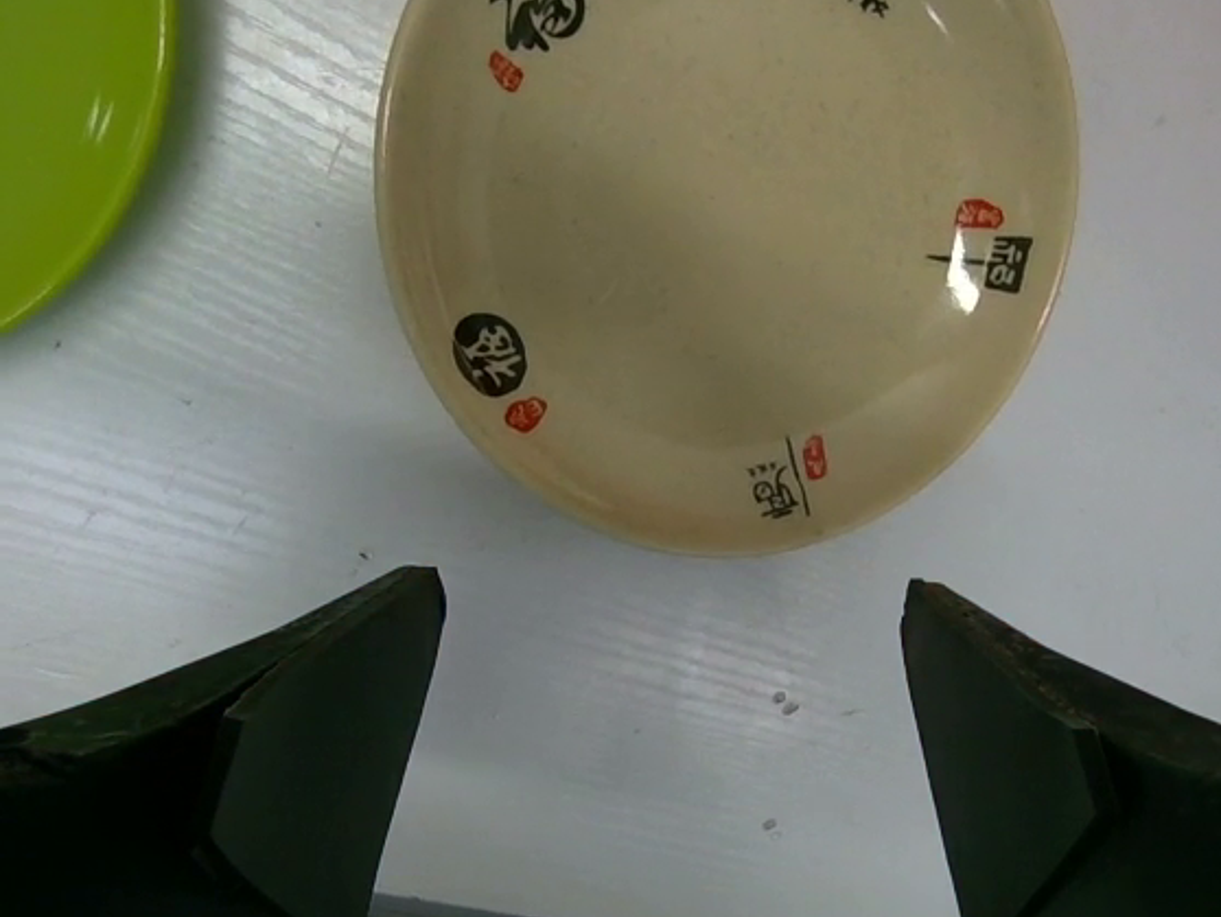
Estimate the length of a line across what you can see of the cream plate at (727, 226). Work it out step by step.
True span ≈ 14.9 cm
Opposite edges: (386, 259), (1064, 259)
Apparent span = 1064 - 386 = 678 px
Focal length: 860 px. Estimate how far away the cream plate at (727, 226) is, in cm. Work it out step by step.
Distance from the camera = focal length · true span / apparent span = 860 · 14.9 / 678 = 18.9 cm
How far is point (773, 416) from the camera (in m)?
0.205
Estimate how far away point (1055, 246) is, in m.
0.199
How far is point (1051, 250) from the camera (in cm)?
19.9
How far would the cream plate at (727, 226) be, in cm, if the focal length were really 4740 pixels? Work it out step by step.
Distance from the camera = focal length · true span / apparent span = 4740 · 14.9 / 678 = 104.2 cm
